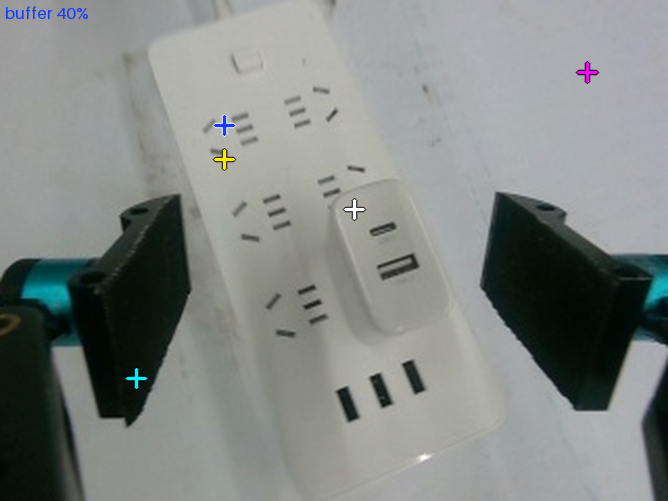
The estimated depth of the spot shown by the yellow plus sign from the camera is 8 inches.
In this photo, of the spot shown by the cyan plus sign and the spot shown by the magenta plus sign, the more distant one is the spot shown by the magenta plus sign.
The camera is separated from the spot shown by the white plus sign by 7 inches.
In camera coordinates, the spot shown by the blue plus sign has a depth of 8 inches.
